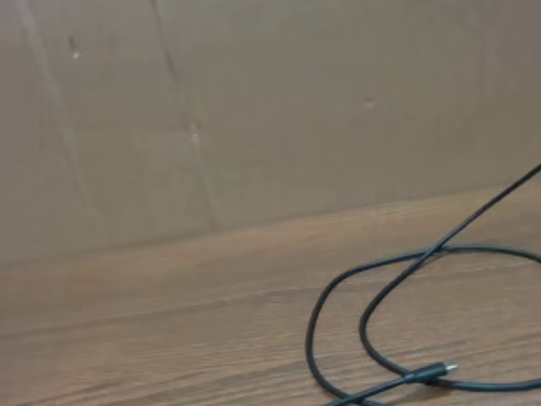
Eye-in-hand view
What is the direct line distance between point <294, 382> and point <197, 318>? Answer in centimetres.
=> approximately 13.8 cm
More than 20 cm between the camera and point <49, 342>?
=> yep
I want to know how far point <294, 382> is from the camera. Answer in centimetres.
=> approximately 38.4 cm
How far are point <489, 87> and point <505, 192> from each other? Answer in centimetres.
=> approximately 10.7 cm
What's the distance between point <253, 340> and point <261, 370>? Answer in centimetres.
=> approximately 4.0 cm
